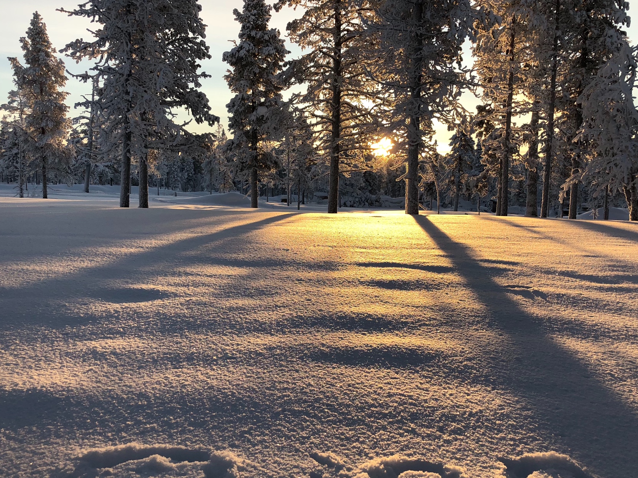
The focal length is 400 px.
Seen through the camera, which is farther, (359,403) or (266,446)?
(359,403)

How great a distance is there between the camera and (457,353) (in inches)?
94.3

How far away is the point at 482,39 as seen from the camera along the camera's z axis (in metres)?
17.2

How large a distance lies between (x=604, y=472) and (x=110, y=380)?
213cm

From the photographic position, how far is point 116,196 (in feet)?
158

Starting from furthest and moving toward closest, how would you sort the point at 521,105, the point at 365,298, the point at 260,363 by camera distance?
the point at 521,105 > the point at 365,298 > the point at 260,363

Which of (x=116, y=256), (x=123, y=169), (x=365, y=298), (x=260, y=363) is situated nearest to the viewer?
(x=260, y=363)

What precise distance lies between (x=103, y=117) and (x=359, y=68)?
9941mm

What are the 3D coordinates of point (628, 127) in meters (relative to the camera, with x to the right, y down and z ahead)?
(11.70, -4.20, 16.01)

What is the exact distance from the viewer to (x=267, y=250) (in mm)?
5319

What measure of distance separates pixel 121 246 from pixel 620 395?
5.41 m

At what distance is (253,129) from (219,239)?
1890cm

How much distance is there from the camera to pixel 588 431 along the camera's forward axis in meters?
1.66

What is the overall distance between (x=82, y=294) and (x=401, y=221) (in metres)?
7.42

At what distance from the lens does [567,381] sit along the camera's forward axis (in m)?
2.08

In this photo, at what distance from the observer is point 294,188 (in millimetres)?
70733

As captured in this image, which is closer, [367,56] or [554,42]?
[367,56]

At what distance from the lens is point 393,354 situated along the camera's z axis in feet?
7.76

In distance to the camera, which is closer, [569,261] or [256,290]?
[256,290]

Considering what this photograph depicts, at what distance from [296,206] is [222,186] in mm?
16703

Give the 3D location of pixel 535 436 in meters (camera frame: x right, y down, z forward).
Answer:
(0.87, 0.80, 1.62)

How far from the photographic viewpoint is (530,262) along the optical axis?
16.0 ft

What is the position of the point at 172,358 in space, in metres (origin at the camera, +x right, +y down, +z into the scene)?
(-0.84, 0.68, 2.21)
